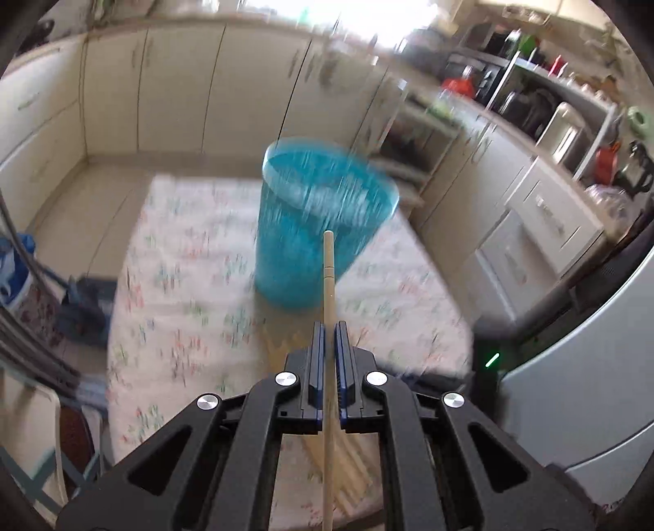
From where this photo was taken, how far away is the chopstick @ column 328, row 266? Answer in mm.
146 millimetres
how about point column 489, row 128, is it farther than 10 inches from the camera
yes
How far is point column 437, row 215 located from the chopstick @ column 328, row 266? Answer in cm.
114.9 centimetres
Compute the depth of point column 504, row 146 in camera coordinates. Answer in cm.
73.6 centimetres
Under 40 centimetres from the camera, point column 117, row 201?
no
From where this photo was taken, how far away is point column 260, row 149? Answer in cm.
113.6 centimetres
